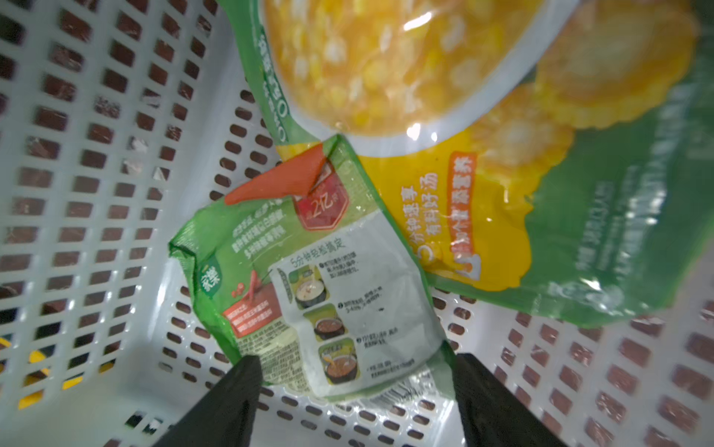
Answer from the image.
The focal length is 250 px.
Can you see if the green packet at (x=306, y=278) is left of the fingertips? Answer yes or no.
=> yes
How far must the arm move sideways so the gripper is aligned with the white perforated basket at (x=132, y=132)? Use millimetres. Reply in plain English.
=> 100 millimeters left or so.
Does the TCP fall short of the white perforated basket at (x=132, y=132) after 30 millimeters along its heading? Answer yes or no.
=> yes
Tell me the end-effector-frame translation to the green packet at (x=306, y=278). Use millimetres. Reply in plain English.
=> Shift 21 millimeters left, 21 millimeters up and 22 millimeters forward.
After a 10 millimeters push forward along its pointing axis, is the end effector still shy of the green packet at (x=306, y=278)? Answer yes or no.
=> yes
